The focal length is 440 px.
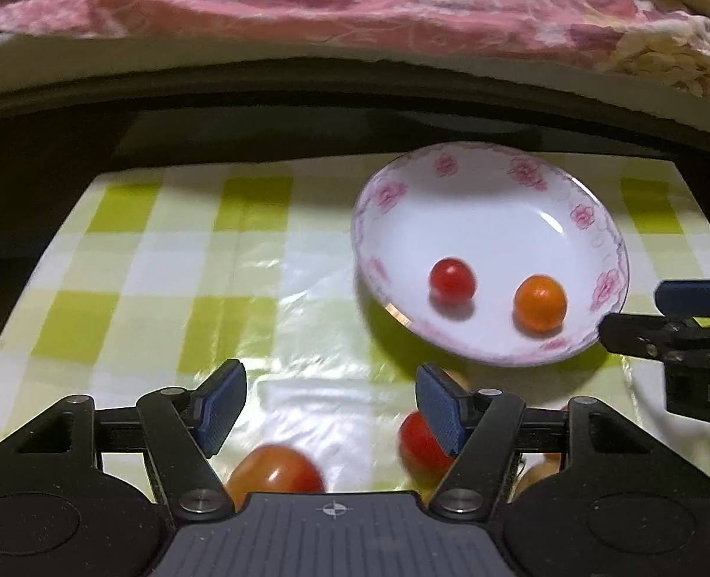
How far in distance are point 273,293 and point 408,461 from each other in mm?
131

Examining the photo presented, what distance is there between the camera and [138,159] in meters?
0.350

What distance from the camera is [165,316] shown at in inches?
10.16

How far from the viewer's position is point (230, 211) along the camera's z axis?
314mm

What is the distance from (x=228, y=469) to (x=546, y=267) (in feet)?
0.760

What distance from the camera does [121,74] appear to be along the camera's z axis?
12.01 inches

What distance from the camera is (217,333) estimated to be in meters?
0.253

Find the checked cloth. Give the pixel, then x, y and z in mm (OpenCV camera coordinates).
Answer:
(148,273), at (-142, -10, 278)

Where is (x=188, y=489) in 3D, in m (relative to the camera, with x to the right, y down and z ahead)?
(-0.027, 0.034, 0.063)

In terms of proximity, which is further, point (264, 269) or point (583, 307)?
point (264, 269)

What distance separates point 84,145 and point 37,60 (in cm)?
9.9

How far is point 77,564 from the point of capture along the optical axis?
0.041 meters

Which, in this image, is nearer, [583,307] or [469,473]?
[469,473]

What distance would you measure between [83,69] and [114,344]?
245mm

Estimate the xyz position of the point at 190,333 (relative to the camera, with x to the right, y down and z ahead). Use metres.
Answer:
(-0.099, 0.028, 0.252)

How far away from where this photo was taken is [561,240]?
0.946 feet

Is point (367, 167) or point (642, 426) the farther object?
point (367, 167)

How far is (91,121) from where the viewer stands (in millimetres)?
318
